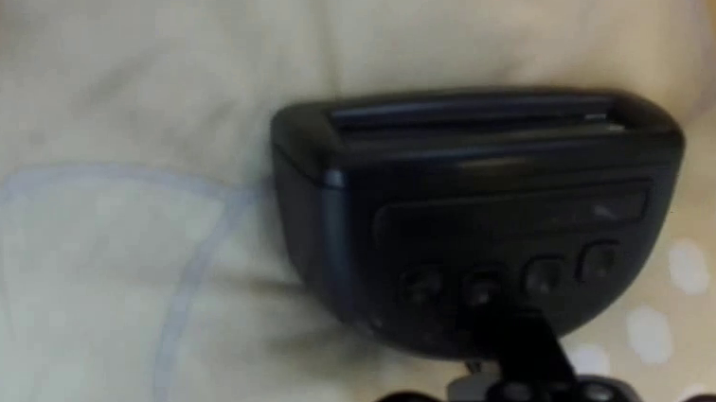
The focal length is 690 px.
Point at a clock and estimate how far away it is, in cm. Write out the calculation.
Position in the image: (477, 218)
Opposite edges: (282, 229), (664, 220)
Span in pixels = √((664 − 282)² + (229 − 220)²) = 382 px
Real span ≈ 8.8 cm
Distance = focal length × real span ÷ span in pixels = 690 × 8.8 ÷ 382 = 15.9 cm
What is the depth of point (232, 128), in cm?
16.1
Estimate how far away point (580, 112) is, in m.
0.17
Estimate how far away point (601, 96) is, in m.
0.17
